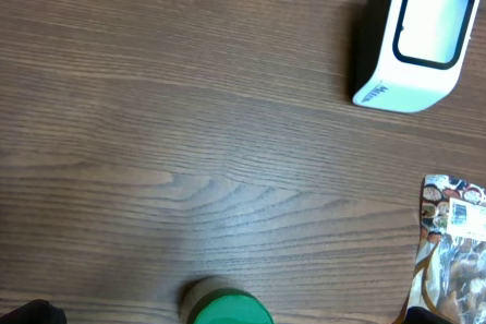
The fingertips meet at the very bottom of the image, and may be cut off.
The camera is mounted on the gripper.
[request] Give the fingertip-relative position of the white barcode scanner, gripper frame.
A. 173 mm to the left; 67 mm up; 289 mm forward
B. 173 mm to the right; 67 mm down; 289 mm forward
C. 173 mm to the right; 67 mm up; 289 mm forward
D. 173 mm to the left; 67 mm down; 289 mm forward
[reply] C
